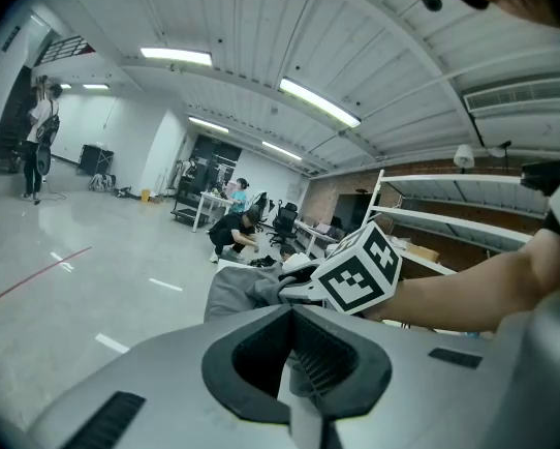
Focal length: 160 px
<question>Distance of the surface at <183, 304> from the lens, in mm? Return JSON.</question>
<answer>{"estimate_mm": 1106}</answer>
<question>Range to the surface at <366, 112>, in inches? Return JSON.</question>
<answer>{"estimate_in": 77.4}</answer>
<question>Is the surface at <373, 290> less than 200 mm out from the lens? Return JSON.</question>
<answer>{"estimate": true}</answer>
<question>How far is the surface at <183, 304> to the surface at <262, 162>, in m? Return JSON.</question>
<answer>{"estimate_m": 5.039}</answer>
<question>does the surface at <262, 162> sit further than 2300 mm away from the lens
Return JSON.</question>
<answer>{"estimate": true}</answer>
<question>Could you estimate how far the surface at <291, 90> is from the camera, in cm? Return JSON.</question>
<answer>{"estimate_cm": 171.8}</answer>
